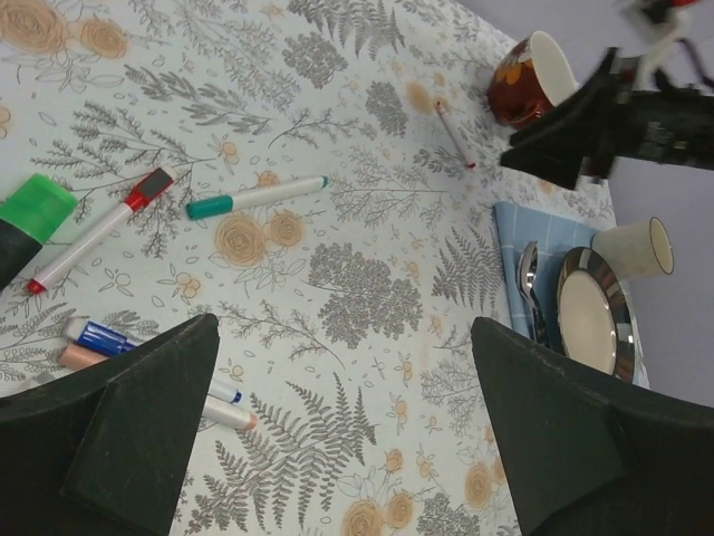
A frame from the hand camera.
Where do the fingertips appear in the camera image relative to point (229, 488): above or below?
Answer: above
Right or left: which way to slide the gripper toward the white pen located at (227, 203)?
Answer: left
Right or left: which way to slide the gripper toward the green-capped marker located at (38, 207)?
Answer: left
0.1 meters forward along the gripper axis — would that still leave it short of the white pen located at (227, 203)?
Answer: yes
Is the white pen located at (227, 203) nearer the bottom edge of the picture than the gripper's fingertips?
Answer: no
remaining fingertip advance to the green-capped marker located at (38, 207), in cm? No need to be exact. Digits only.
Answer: 9
